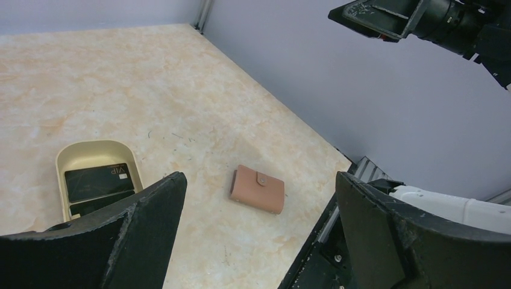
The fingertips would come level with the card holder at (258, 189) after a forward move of 177 mm.
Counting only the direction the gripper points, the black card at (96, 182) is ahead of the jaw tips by 128 mm.
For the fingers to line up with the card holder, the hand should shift 3 mm left.
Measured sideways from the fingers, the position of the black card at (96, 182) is 249 mm left.
